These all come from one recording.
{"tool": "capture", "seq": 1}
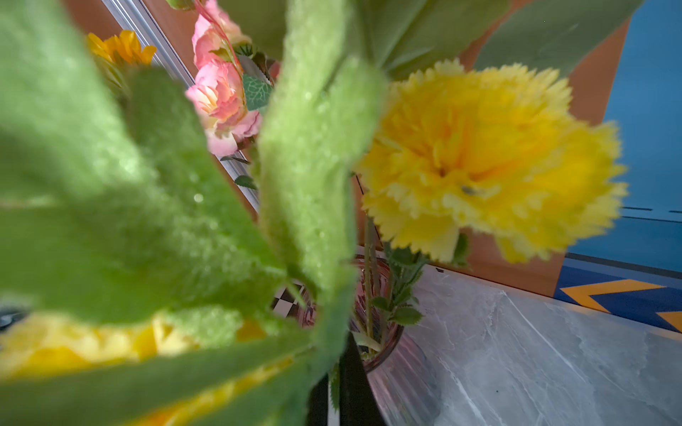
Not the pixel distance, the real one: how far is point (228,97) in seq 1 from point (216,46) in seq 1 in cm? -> 3.2 centimeters
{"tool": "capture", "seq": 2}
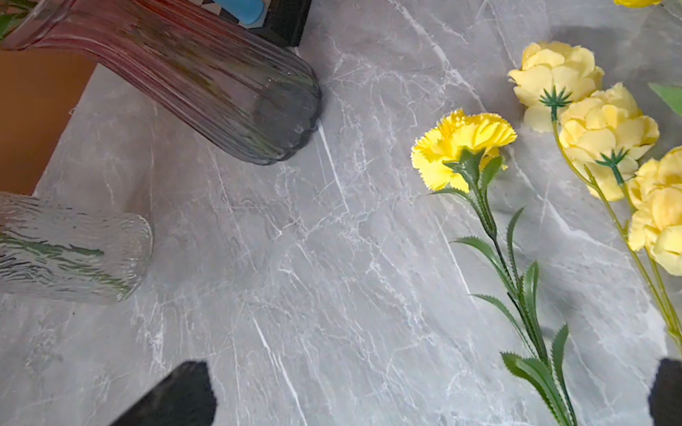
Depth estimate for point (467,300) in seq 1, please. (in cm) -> 37.0 centimeters
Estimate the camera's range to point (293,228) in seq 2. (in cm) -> 41.6 centimeters
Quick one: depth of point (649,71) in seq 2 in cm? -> 26.3 centimeters
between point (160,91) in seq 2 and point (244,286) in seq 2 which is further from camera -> point (244,286) in seq 2
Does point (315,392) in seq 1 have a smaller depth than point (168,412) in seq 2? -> yes
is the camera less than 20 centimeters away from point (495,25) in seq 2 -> no
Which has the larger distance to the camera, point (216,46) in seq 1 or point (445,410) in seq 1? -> point (445,410) in seq 1
